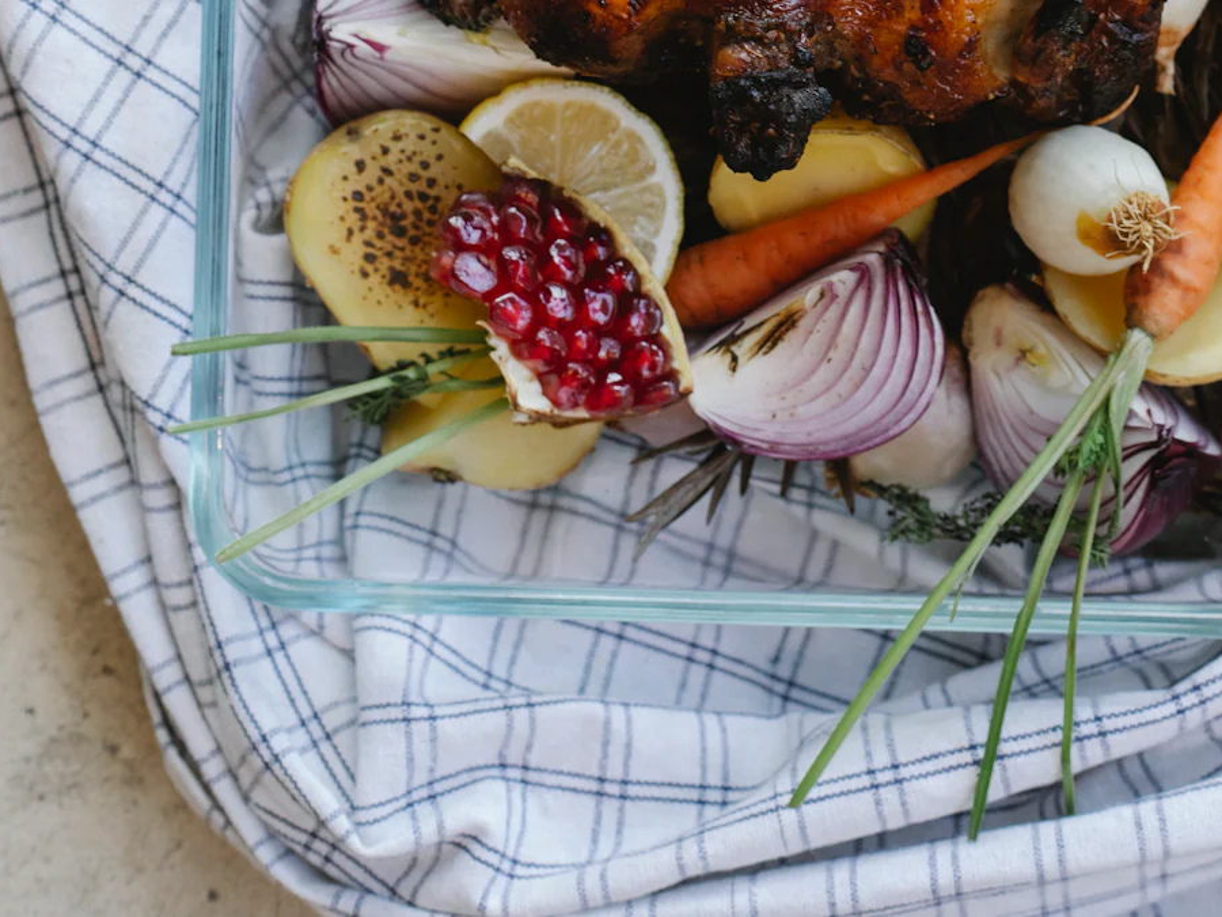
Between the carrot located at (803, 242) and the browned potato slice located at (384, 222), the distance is 10.8 centimetres.
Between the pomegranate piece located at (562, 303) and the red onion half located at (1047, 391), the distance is 12.6 centimetres.
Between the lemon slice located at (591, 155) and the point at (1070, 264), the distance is 12.6 centimetres.
